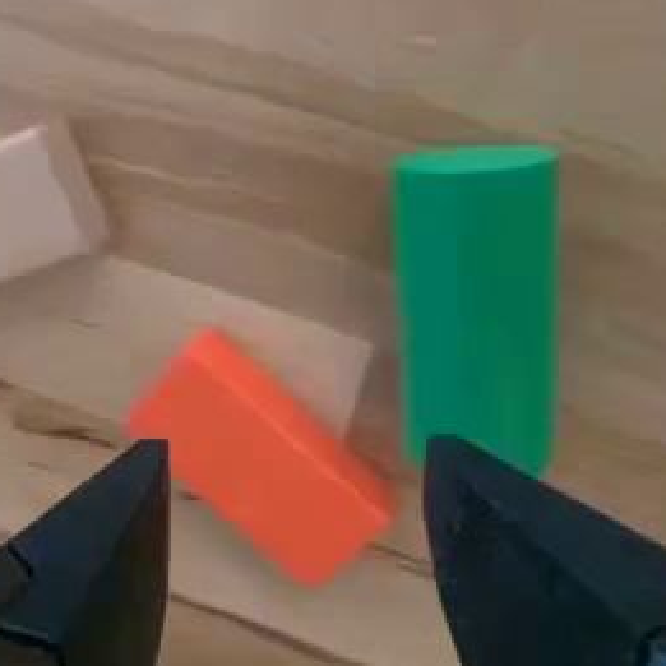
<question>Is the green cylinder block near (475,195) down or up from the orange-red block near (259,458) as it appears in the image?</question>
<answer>up</answer>
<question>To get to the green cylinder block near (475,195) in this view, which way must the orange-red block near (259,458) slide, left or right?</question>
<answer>right</answer>
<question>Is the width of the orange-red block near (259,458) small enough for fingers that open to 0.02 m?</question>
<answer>no</answer>
